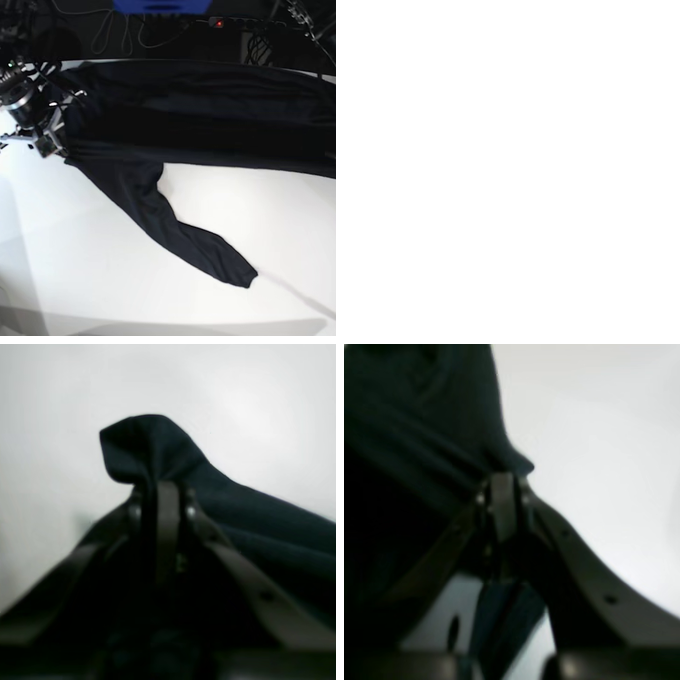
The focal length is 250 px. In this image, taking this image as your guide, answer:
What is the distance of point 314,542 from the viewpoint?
16.8 cm

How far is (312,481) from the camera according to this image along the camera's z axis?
187mm

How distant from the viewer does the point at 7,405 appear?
207 millimetres

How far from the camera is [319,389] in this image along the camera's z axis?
20.0cm

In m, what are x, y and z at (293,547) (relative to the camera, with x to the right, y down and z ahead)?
(0.080, 0.023, 0.166)

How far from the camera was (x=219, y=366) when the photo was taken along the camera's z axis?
0.680 ft

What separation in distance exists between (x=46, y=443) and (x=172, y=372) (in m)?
0.12

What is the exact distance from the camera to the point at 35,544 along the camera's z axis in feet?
0.61

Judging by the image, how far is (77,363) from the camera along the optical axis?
0.21 meters

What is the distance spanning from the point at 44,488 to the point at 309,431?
0.20m

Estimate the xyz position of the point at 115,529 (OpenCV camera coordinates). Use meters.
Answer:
(-0.019, 0.006, 0.092)

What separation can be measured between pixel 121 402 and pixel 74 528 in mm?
108

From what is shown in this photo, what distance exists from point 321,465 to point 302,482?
0.063 feet

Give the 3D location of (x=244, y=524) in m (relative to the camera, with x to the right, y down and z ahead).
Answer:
(0.050, 0.008, 0.168)

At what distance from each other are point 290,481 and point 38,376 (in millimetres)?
222

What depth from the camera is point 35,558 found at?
0.601 ft

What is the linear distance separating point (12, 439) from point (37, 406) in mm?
34

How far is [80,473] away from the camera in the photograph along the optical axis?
0.19 metres
